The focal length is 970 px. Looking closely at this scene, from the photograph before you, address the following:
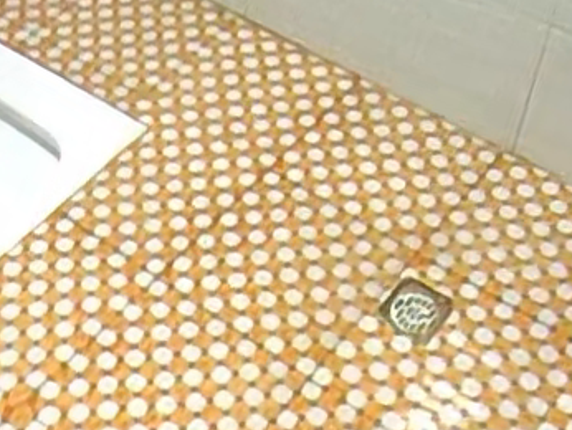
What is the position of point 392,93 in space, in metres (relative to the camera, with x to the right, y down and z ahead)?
(0.197, -0.226, 1.832)

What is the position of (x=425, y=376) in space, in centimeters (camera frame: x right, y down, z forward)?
(20.4, 23.7, 144.8)

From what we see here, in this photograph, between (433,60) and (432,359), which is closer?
(432,359)

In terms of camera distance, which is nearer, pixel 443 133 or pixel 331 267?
pixel 331 267

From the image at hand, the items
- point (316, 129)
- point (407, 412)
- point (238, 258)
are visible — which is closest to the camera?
point (407, 412)

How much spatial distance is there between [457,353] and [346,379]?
174mm

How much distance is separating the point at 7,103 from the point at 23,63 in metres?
0.091

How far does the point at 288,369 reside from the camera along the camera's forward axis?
145.5cm

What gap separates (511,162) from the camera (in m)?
1.713

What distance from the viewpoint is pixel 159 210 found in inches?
64.69

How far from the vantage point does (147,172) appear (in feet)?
5.536

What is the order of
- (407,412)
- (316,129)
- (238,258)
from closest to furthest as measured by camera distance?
(407,412), (238,258), (316,129)

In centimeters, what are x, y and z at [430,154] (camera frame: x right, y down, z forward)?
(25.4, -10.6, 174.1)

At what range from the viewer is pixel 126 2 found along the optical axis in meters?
1.987

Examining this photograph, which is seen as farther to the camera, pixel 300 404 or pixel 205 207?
pixel 205 207

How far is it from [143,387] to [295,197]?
44.5 centimetres

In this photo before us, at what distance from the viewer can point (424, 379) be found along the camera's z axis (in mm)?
1444

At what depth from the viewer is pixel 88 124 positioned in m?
1.808

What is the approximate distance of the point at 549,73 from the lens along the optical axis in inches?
64.98

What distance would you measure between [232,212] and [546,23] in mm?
589

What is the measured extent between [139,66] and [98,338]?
2.058 feet

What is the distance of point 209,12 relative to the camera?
77.46 inches

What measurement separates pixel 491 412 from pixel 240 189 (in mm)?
562
